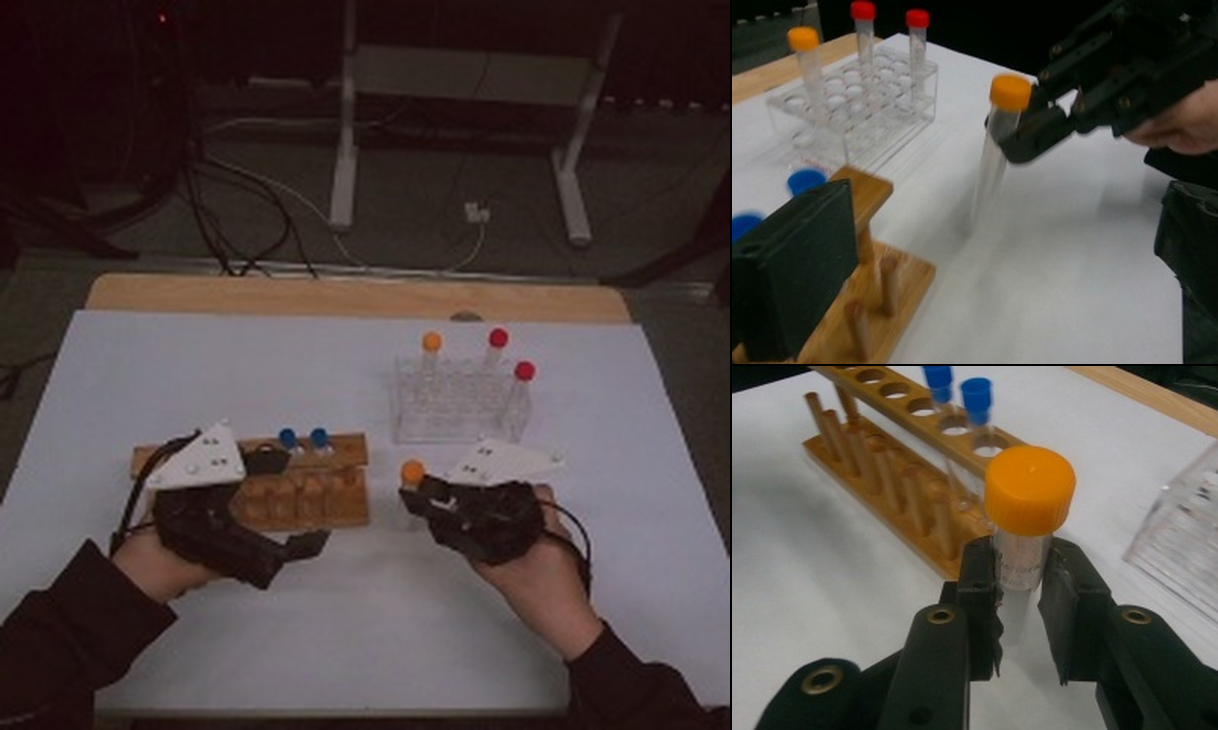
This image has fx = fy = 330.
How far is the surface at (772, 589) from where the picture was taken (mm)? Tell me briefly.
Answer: Somewhere near 235 millimetres.
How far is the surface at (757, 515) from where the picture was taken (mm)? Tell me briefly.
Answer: Somewhere near 279 millimetres.
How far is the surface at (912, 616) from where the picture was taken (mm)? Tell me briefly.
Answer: Somewhere near 220 millimetres.
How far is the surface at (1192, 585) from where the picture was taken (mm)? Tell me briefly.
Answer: Somewhere near 221 millimetres.
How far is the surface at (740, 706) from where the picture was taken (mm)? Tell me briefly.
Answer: Somewhere near 189 millimetres.
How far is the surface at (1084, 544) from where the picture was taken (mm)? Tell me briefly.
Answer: Somewhere near 255 millimetres.
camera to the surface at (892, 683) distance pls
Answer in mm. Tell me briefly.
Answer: Estimated at 53 millimetres.
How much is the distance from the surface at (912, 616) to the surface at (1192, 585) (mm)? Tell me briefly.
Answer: Somewhere around 193 millimetres.
